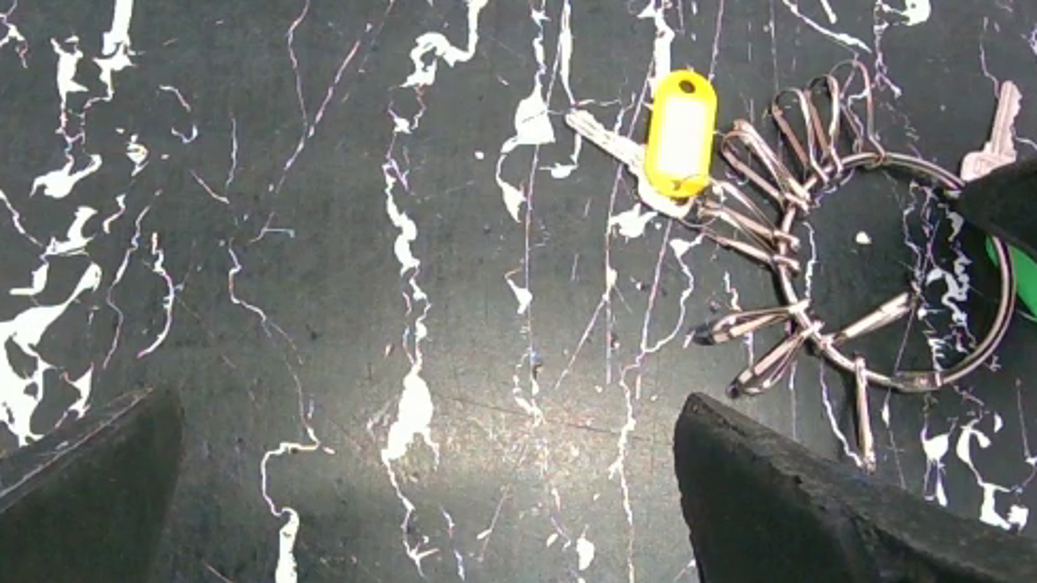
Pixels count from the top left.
Width-wise, the yellow-headed key at <677, 157> comes in at 21mm.
The distance separating the silver key at <980, 160> and the yellow-headed key at <677, 157> is roughly 115mm.
